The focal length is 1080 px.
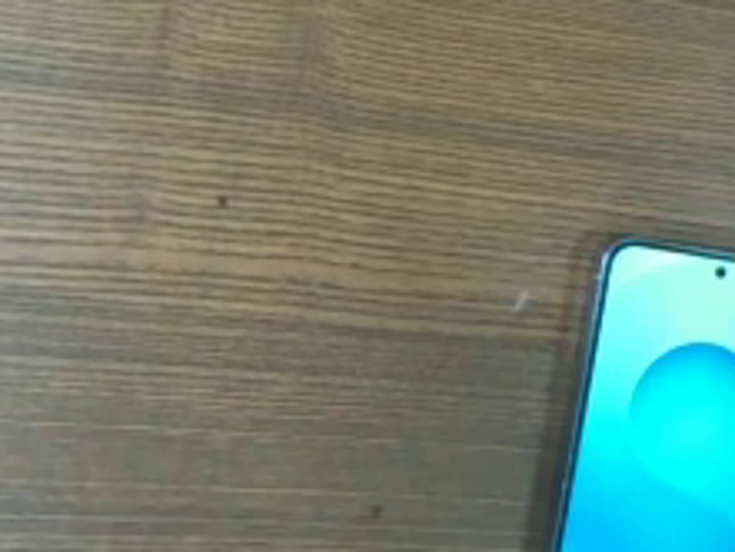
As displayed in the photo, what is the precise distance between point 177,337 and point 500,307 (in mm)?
87

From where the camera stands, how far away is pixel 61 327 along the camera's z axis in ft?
0.934

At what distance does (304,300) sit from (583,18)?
110 millimetres

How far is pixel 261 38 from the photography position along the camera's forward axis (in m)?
0.283

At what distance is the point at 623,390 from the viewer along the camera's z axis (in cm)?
30.2

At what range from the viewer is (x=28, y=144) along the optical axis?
0.278m

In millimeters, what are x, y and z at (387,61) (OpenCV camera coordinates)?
(6, -58, 288)

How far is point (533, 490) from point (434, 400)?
0.040 metres

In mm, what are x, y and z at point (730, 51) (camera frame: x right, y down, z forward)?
(106, -65, 302)

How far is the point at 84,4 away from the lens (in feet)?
0.902

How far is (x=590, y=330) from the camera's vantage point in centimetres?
30.6

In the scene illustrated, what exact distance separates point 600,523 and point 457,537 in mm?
40

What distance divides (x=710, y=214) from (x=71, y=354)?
0.180 m

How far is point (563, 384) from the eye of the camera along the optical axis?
307mm

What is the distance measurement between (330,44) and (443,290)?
2.90 inches

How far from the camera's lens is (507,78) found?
0.294 metres

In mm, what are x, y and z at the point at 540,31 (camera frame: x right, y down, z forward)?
(48, -68, 293)

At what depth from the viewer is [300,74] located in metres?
0.285
